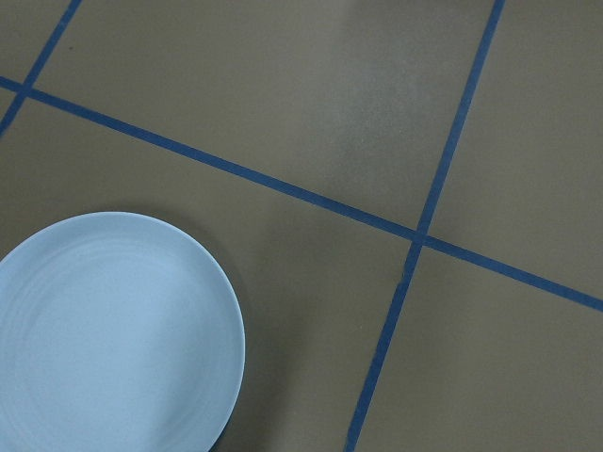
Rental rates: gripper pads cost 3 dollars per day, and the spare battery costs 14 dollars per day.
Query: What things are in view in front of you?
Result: I can see a pale, round plate-like object on a brownish surface marked with dark blue lines.
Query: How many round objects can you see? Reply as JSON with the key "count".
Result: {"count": 1}
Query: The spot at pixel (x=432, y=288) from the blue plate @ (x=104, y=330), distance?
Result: 29.2 cm
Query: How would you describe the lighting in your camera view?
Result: Rather dim
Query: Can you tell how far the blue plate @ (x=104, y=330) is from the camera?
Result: 37.7 cm
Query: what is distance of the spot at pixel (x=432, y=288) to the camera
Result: 39.4 cm
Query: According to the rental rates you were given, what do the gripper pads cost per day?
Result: The gripper pads cost 3 dollars per day.
